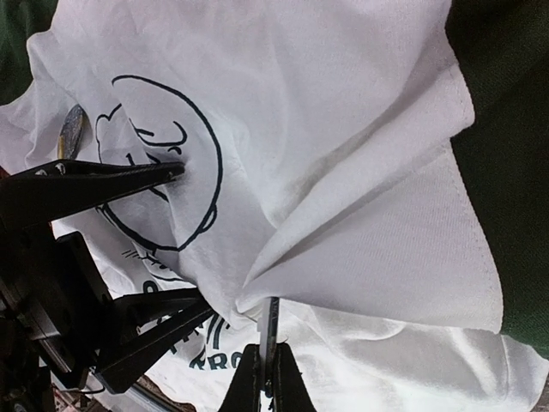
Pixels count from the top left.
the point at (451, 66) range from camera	7.9 centimetres
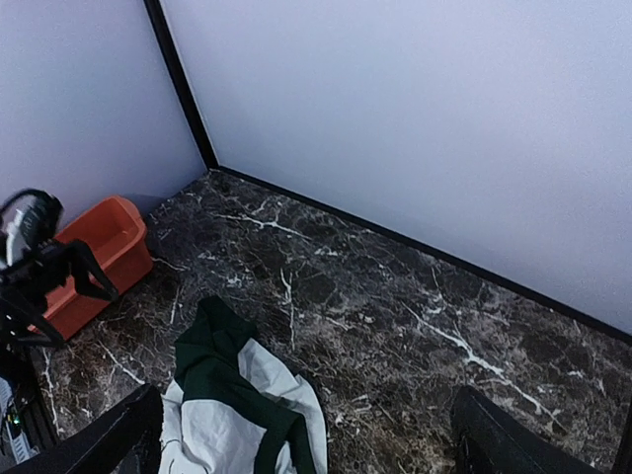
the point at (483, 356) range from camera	42.5 centimetres
